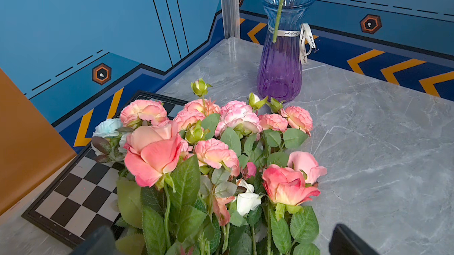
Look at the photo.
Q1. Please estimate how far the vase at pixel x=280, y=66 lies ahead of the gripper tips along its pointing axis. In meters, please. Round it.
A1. roughly 0.41 meters

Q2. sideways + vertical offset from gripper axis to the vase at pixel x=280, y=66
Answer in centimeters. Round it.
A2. right: 12 centimeters and down: 5 centimeters

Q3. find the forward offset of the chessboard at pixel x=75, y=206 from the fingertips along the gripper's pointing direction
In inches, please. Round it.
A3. roughly 8 inches

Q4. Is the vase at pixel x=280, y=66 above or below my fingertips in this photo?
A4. above

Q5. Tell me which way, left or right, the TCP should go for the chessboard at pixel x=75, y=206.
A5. left

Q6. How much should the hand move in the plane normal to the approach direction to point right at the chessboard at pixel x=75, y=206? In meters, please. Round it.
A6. left: 0.25 meters and down: 0.21 meters

